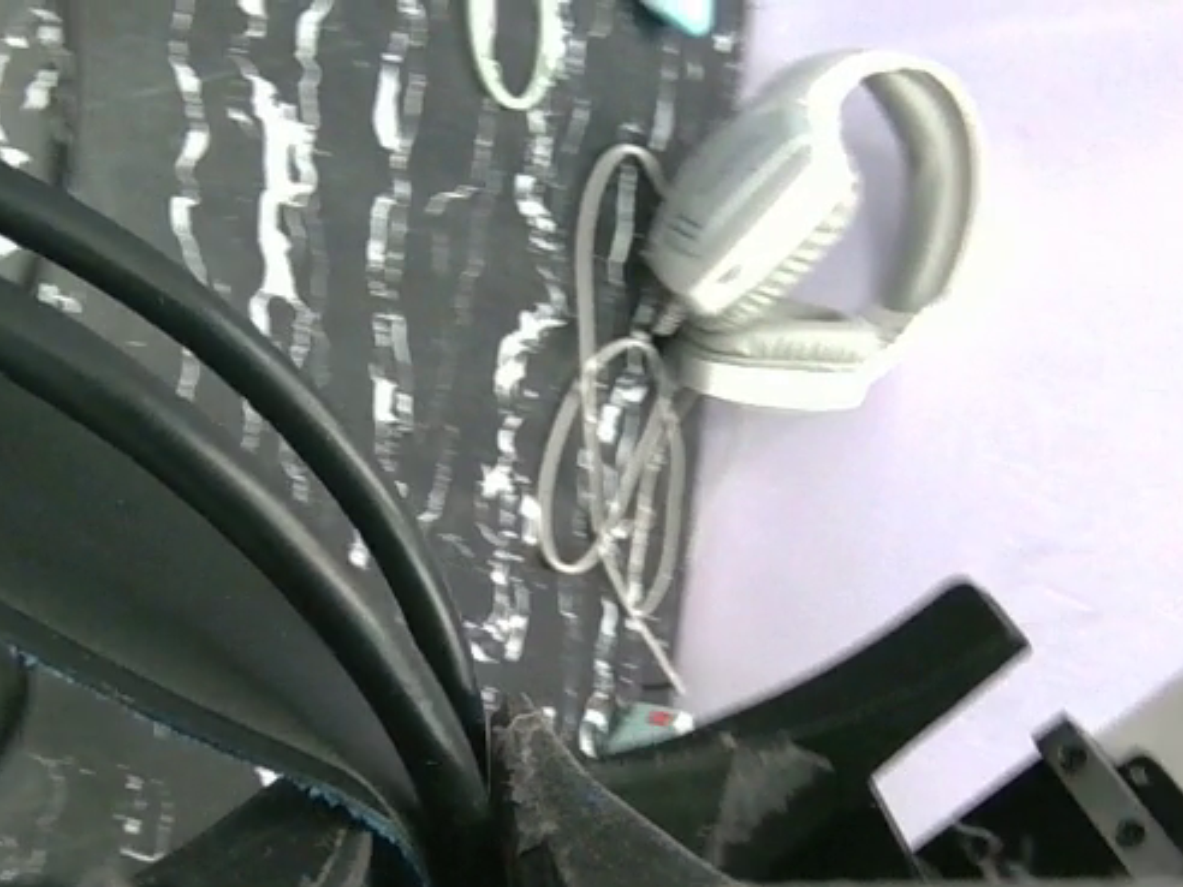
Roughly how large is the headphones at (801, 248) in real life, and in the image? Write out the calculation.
Physical span ≈ 21.1 cm
Opposite edges: (695, 390), (939, 65)
Span in pixels = √((939 − 695)² + (390 − 65)²) = 406 px
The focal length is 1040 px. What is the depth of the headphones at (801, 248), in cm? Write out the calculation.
Distance = focal length × physical span ÷ span in pixels = 1040 × 21.1 ÷ 406 = 54.0 cm
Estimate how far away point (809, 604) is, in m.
0.69
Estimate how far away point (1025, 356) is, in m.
0.61
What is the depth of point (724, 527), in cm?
71.5
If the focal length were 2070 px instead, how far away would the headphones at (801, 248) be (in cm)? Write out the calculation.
Distance = focal length × physical span ÷ span in pixels = 2070 × 21.1 ÷ 406 = 107.6 cm
